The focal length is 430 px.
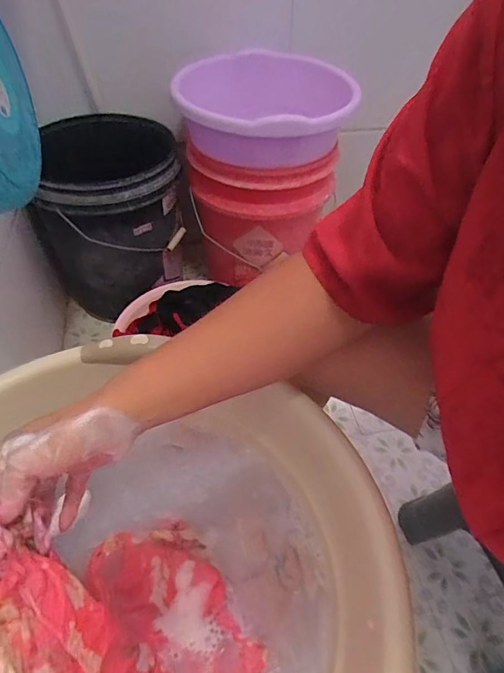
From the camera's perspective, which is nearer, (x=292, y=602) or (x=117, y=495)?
(x=292, y=602)

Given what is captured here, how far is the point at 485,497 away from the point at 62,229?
0.823 m

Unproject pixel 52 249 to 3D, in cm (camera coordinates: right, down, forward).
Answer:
(-39.7, -17.3, 85.1)

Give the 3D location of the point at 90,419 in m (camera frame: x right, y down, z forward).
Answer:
(-0.110, 0.057, 0.292)

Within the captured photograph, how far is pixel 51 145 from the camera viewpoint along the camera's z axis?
0.953 meters

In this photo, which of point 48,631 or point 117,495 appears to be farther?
point 117,495

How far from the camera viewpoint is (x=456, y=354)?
0.267 m

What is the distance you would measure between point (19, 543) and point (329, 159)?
2.565 feet

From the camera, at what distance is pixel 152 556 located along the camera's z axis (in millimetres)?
394

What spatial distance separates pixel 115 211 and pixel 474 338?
716 mm

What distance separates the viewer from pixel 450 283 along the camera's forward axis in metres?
0.251

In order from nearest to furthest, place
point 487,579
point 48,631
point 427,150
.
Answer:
point 427,150, point 48,631, point 487,579

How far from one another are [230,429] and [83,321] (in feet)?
2.502

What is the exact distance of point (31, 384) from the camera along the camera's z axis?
0.412 m

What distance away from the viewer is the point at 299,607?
1.215 ft

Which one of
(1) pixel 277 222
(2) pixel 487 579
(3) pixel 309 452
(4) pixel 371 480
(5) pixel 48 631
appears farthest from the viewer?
(1) pixel 277 222

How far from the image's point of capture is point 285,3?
85.8cm

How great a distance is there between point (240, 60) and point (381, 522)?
925mm

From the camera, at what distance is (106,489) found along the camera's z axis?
0.439m

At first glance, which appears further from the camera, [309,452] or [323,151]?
[323,151]

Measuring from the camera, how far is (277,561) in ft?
1.303

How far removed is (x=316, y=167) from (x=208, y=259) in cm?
43.5

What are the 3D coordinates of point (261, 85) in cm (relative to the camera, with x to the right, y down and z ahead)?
(2.2, -56.5, 96.0)
